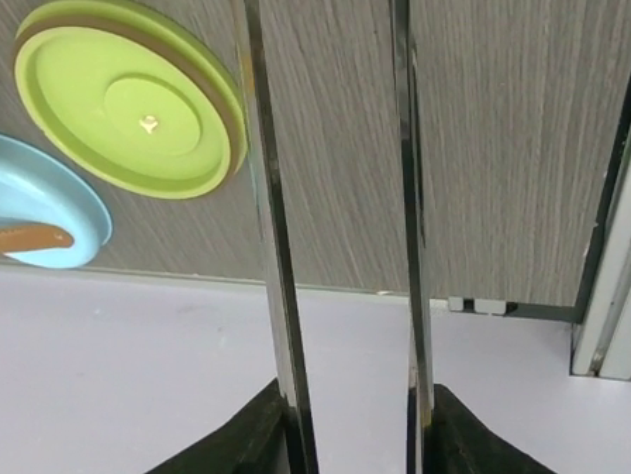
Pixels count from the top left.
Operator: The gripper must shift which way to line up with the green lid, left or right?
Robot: Left
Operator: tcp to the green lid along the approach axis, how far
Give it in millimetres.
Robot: Roughly 175 mm
